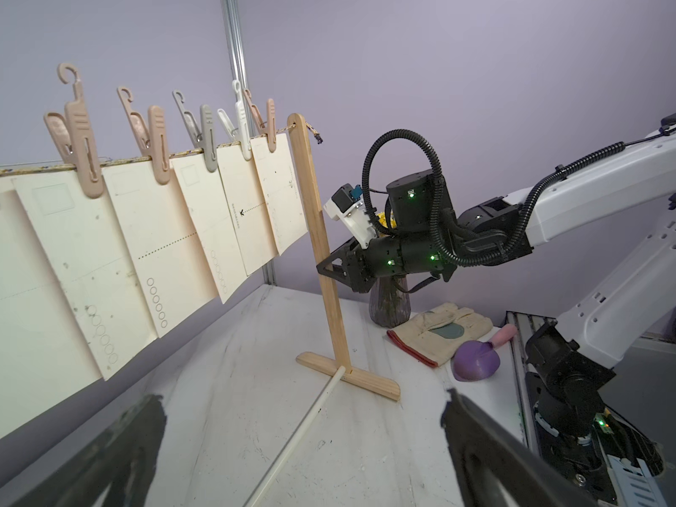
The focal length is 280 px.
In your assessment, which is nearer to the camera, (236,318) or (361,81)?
(361,81)

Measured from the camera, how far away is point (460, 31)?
0.614 metres

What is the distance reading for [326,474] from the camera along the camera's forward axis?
0.419 metres

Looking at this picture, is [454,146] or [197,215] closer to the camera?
[197,215]

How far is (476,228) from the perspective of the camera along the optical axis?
34.7cm

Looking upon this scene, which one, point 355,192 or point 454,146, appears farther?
point 454,146

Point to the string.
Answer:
(186,153)

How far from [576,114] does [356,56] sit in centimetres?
47.0

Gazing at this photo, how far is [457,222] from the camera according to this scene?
35.2 centimetres

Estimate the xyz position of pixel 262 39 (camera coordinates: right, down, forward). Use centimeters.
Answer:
(-21.3, -55.5, 76.4)

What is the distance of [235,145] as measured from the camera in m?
0.314

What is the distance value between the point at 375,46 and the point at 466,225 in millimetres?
534

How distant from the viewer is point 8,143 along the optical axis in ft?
1.229

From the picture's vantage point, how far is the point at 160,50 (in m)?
0.580

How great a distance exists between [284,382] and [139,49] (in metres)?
0.706

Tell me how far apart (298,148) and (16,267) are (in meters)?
0.319

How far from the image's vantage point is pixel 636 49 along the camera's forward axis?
0.546 m

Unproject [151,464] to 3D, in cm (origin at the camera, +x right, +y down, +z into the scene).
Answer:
(-5.7, 6.1, 8.2)
